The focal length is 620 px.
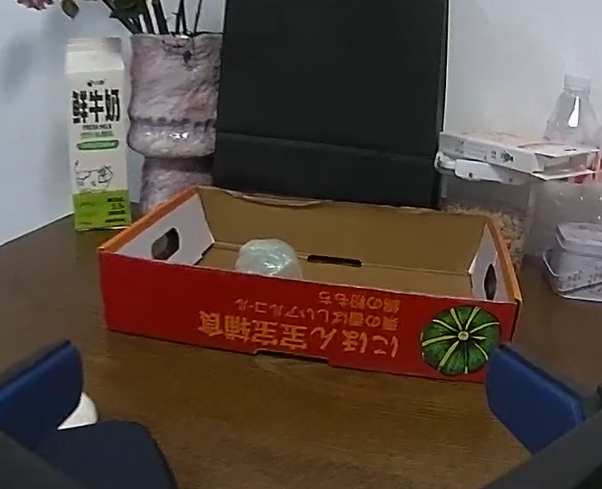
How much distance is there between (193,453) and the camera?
371 millimetres

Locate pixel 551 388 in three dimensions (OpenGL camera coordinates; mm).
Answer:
(46, -27, -106)

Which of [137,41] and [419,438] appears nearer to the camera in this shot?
[419,438]

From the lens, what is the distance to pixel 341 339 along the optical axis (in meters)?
0.469

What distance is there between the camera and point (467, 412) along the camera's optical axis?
425 millimetres

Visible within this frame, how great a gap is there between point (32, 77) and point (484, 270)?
2.478 ft

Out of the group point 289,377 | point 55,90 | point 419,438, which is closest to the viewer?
point 419,438

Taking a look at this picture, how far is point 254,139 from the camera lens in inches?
27.86

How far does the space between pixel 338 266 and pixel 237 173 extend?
16.4 cm

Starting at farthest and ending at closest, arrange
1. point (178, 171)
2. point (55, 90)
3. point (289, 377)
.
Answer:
point (55, 90) → point (178, 171) → point (289, 377)

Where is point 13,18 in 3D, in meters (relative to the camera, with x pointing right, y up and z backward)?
(-0.474, 0.366, -0.896)

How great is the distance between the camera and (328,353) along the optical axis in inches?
18.74

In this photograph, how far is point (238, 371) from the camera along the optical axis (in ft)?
1.536

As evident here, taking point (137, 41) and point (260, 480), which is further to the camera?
point (137, 41)

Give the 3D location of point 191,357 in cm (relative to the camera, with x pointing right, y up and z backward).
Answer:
(-8.6, -9.0, -48.2)

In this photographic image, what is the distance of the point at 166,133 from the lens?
2.380 feet

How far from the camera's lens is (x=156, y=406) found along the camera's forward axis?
415 mm

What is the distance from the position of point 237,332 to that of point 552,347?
27.8 centimetres

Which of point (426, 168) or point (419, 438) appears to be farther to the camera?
point (426, 168)

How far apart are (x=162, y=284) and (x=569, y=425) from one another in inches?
16.40

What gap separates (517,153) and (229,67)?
336 mm

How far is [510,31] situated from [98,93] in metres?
0.505

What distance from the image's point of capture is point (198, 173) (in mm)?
758
